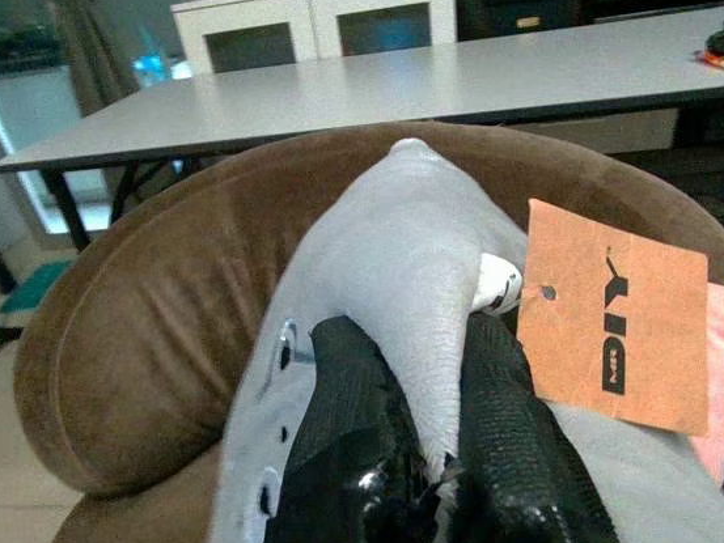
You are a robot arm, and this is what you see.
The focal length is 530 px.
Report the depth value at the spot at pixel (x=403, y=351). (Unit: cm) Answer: 6.9 cm or so.
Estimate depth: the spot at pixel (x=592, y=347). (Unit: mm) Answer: Around 121 mm.
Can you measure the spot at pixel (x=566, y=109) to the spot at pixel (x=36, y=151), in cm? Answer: That's roughly 91.1 cm.
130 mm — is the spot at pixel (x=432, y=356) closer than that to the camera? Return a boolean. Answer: true
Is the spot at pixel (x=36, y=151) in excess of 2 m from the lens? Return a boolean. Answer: false
